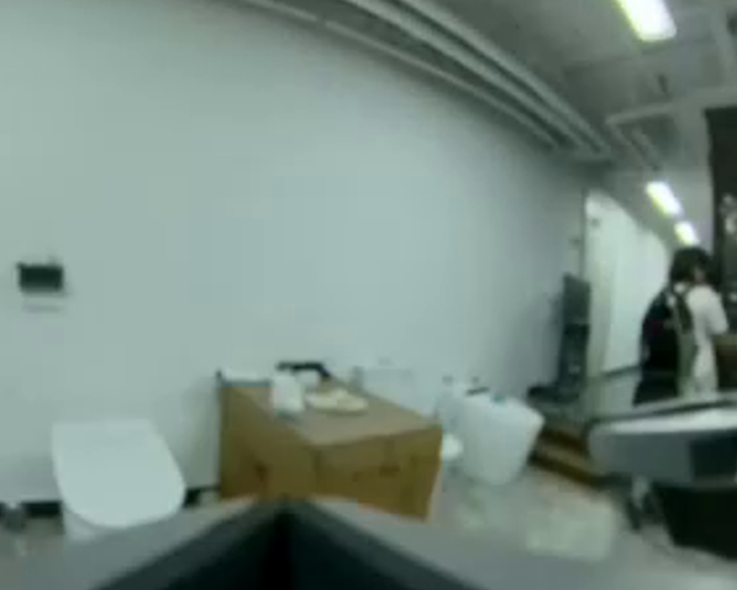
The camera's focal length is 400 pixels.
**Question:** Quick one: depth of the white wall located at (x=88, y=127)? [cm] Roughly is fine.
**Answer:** 122 cm.

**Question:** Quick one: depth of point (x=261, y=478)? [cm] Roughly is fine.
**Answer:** 131 cm.

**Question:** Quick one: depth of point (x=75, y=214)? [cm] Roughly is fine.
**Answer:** 122 cm.

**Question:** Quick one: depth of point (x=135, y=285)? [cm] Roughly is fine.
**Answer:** 140 cm.

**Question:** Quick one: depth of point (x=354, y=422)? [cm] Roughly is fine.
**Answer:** 133 cm.

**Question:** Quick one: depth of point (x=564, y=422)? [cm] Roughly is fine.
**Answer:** 286 cm.

